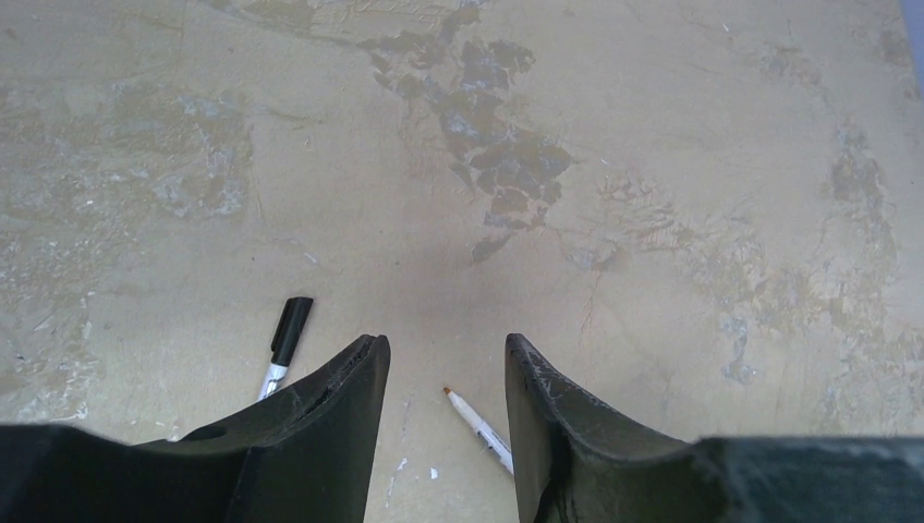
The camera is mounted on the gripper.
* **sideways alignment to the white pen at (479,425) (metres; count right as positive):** +0.015
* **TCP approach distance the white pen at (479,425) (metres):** 0.046
